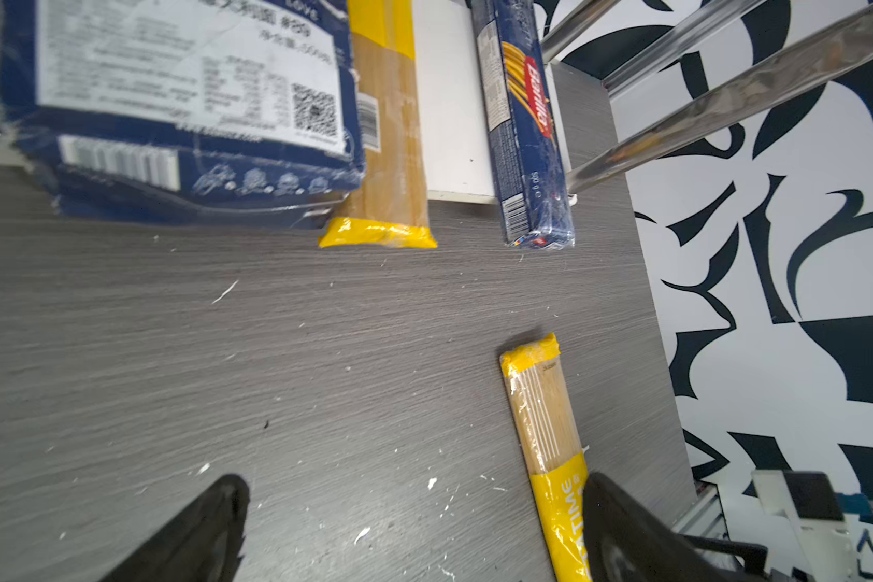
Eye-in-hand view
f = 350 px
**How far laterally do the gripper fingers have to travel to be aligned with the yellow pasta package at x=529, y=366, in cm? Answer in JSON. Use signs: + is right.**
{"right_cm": 14.0}

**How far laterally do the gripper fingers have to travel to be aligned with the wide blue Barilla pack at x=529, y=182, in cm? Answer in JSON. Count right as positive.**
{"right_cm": 11.5}

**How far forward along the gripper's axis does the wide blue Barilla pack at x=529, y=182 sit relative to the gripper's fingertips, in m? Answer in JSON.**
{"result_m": 0.275}

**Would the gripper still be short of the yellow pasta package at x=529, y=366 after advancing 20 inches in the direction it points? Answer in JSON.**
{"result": false}

